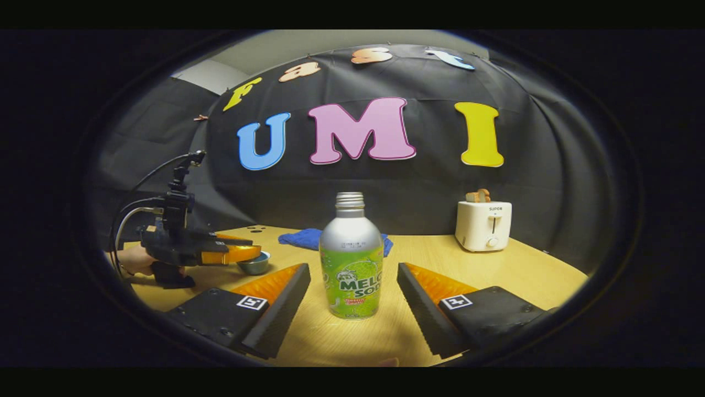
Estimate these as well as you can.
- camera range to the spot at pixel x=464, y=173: 51.0 centimetres
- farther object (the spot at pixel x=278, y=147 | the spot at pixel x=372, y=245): the spot at pixel x=278, y=147
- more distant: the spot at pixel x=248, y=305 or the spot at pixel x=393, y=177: the spot at pixel x=393, y=177
